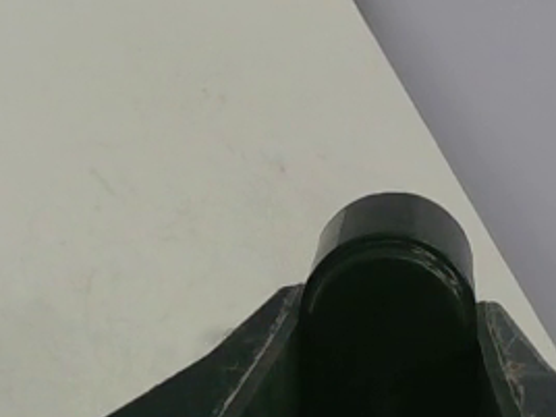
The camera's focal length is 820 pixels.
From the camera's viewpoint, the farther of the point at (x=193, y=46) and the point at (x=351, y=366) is the point at (x=193, y=46).
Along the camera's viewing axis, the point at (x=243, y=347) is 0.116 m out.
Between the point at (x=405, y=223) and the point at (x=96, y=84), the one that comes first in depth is the point at (x=405, y=223).
